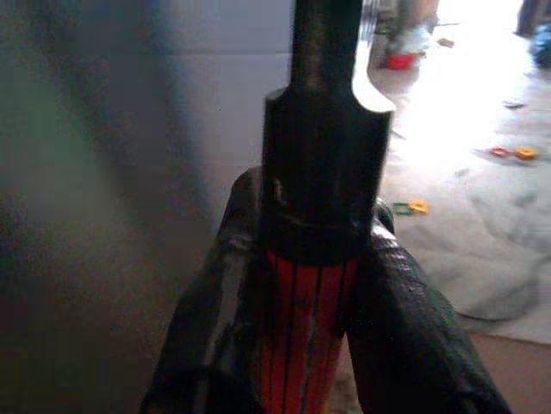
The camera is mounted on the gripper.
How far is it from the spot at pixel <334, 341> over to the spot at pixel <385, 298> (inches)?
Estimated: 1 inch.
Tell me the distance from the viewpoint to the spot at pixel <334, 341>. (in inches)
Roughly 3 inches from the viewpoint.
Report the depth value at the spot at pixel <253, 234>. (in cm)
I'd estimate 7 centimeters.
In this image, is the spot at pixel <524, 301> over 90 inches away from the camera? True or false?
False.
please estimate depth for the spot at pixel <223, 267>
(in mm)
That's 62 millimeters.
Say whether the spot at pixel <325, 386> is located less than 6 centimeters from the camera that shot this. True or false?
False.
